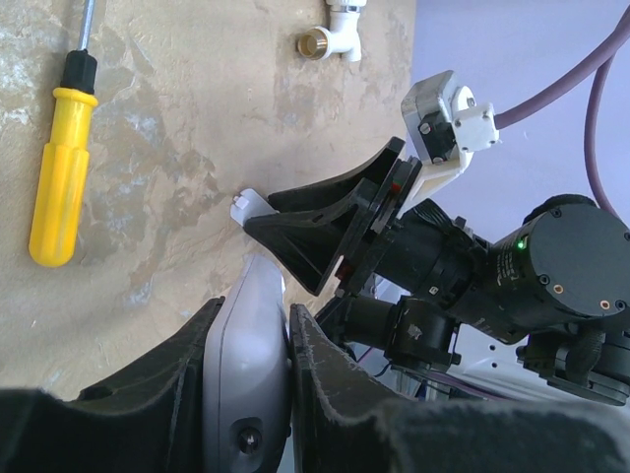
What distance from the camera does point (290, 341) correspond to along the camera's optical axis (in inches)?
4.50

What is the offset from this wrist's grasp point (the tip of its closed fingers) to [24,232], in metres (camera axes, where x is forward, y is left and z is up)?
(0.037, 0.114, 0.028)

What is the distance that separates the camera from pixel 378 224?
0.832ft

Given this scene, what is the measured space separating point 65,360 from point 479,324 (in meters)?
0.250

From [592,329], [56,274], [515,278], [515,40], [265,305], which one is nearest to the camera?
[265,305]

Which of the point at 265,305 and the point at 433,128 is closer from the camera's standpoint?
the point at 265,305

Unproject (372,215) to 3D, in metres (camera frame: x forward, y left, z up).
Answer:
(0.251, -0.033, 0.012)

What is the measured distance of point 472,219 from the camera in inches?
29.78

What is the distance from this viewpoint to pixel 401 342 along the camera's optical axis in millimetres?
505

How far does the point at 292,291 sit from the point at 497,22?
51.9 cm

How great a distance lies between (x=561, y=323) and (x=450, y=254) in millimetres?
73

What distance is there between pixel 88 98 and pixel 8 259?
0.082m

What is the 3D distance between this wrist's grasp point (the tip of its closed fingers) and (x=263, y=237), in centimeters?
17.5

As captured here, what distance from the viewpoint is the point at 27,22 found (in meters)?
0.171

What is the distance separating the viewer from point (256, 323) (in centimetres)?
10.5

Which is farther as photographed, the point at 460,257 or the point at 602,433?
the point at 460,257

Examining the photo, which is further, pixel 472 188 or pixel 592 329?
pixel 472 188

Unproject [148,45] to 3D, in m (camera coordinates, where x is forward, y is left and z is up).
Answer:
(0.229, 0.093, 0.106)

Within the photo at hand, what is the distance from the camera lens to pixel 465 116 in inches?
9.05

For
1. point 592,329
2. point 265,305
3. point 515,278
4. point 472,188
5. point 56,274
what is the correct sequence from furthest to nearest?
point 472,188 > point 592,329 > point 515,278 > point 56,274 > point 265,305

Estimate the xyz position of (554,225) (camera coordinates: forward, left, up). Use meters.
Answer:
(0.219, -0.118, 0.006)

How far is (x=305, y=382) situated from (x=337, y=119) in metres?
0.410

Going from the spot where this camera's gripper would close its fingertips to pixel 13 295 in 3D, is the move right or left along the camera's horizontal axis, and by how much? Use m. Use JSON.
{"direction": "left", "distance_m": 0.120}

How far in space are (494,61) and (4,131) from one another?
26.69 inches

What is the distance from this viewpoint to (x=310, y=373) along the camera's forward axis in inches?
3.35

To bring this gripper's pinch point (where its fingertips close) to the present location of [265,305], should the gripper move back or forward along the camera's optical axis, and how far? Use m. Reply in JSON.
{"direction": "back", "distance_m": 0.031}

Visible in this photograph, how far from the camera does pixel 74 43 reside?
0.191m
